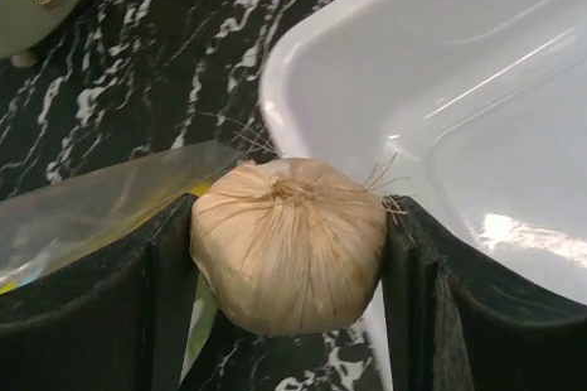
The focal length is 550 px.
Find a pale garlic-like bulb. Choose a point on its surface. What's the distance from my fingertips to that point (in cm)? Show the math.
Where the fingertips would meet: at (292, 205), depth ≈ 14.9 cm
Pale garlic-like bulb: at (287, 218), depth ≈ 12.0 cm
Forward = object depth - fingertip depth = 12.0 - 14.9 = -2.9 cm
Right of the fingertips ≈ 0.0 cm
Down from the fingertips ≈ 0.0 cm
Distance = sqrt(forward^2 + right^2 + down^2) = sqrt((-2.9)^2 + 0.0^2 + 0.0^2) = 2.9 cm
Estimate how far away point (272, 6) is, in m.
0.502
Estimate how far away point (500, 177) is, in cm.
39.7
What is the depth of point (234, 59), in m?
0.503
